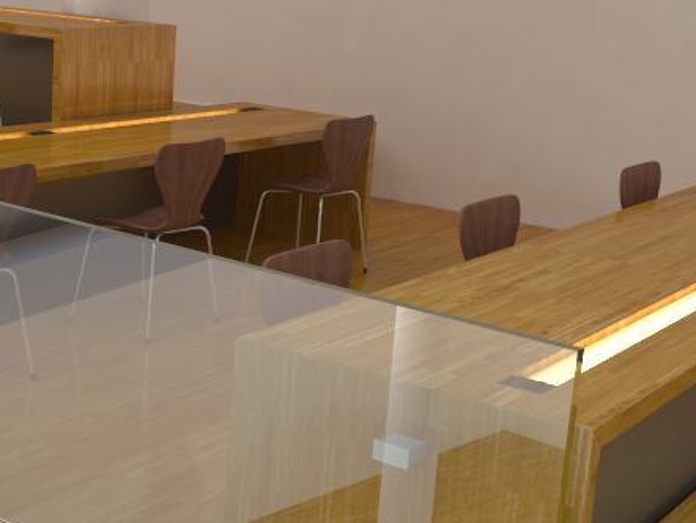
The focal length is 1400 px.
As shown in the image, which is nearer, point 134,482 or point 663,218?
point 134,482

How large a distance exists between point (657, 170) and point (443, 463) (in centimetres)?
288

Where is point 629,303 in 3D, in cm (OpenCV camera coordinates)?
(66, 10, 338)

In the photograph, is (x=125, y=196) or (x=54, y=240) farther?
(x=125, y=196)

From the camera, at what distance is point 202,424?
2.85m

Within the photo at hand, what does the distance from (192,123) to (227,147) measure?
50 cm

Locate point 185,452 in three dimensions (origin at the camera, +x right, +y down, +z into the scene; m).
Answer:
(-0.34, 0.40, 2.89)

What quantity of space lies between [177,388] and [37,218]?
526mm

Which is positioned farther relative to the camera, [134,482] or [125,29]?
[125,29]

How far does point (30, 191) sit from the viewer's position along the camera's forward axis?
13.7 feet

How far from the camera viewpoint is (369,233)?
6939 millimetres

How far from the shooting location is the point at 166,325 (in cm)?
287

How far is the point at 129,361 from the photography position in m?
2.95

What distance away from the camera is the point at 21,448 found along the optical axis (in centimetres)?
320

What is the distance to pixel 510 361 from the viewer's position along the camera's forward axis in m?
2.40

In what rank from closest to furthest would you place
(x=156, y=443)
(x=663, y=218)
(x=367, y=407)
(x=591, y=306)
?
1. (x=367, y=407)
2. (x=156, y=443)
3. (x=591, y=306)
4. (x=663, y=218)

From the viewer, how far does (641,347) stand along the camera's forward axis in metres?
3.01

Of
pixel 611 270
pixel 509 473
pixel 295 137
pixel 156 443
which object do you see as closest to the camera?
pixel 509 473

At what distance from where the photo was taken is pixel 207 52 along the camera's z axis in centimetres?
843

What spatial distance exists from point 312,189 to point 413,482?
135 inches

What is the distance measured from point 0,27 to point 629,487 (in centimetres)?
398

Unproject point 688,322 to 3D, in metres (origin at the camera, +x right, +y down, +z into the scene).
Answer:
(0.77, 0.14, 3.25)

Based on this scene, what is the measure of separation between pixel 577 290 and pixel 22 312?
4.39 ft
